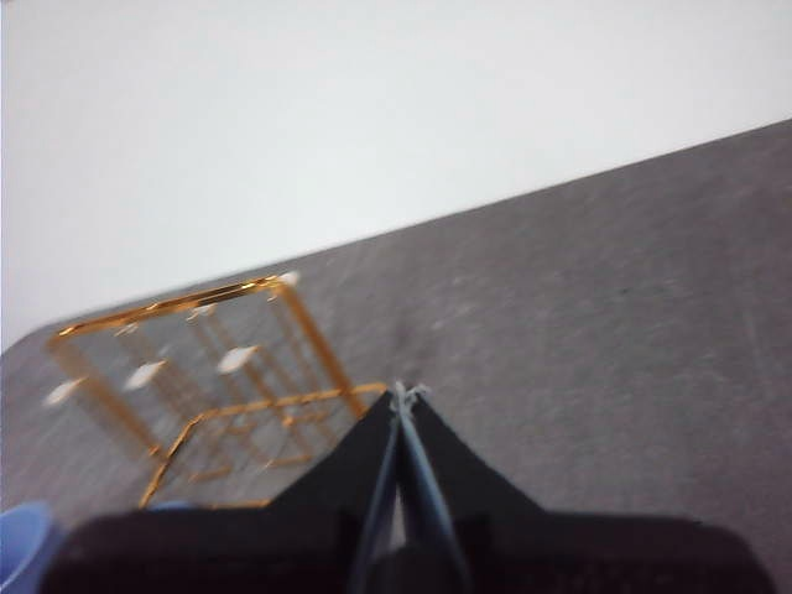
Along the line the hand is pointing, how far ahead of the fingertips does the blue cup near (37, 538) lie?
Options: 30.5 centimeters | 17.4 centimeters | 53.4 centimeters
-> 17.4 centimeters
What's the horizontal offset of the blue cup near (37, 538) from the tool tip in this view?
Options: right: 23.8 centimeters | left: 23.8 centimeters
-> left: 23.8 centimeters
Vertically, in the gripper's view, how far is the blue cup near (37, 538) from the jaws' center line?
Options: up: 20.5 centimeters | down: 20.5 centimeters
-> down: 20.5 centimeters
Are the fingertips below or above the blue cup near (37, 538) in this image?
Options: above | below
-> above
